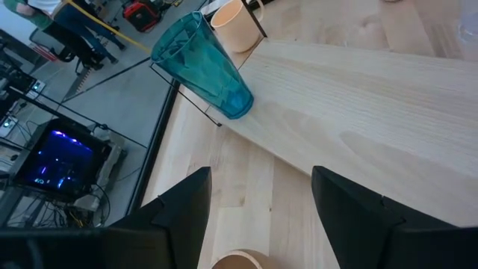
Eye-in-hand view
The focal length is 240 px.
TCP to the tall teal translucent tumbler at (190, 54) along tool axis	21.5 centimetres
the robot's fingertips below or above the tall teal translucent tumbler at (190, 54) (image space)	below
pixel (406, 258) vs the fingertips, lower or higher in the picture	lower
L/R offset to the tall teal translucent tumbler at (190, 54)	left: 7.3 centimetres
